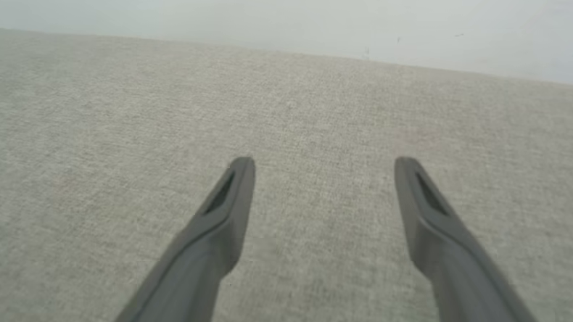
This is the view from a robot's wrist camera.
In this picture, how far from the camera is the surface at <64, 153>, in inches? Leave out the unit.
7.4
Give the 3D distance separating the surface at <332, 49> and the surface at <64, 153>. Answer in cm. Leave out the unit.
36.0
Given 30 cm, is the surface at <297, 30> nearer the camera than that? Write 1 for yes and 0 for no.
0
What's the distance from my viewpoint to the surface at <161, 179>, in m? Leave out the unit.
0.168
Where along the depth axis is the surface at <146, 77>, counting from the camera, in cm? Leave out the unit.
26.2
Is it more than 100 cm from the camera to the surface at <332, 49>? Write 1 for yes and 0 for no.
0
